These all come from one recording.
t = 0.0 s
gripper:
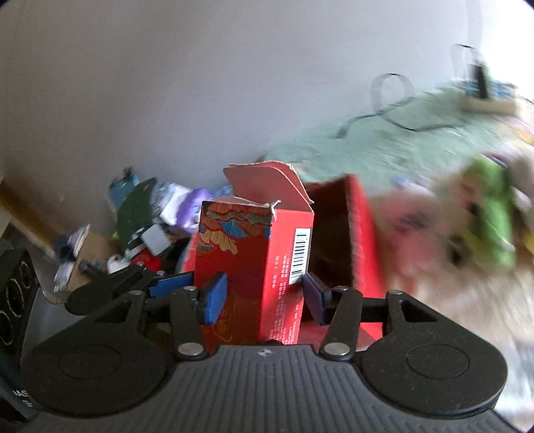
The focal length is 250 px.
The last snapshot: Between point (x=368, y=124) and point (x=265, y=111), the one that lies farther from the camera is point (x=265, y=111).
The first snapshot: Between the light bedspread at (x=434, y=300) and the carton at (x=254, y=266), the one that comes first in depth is the carton.
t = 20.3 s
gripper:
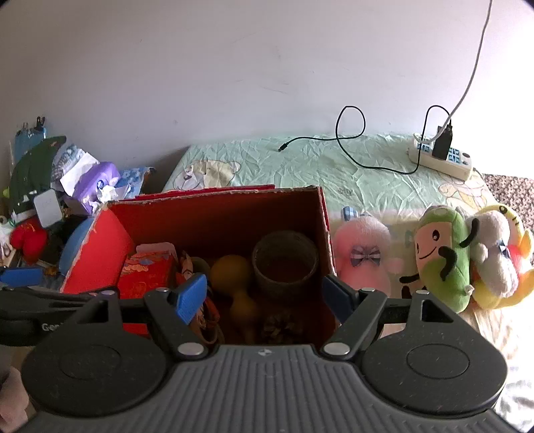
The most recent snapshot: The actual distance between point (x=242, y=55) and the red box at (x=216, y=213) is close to 0.417 m.
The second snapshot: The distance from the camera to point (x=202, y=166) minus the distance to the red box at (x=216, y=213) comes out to 0.268 m.
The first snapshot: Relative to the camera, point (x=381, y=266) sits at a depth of 0.324 m.
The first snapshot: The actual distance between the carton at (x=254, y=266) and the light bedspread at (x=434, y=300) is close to 0.266 m.
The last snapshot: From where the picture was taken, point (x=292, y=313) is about 0.277 m away.
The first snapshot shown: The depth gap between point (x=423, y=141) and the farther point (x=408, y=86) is 0.078 m.
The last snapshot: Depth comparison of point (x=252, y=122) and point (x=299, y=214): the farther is point (x=252, y=122).
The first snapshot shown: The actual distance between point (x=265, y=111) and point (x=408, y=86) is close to 0.399 m.
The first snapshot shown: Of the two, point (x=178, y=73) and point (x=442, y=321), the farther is point (x=178, y=73).
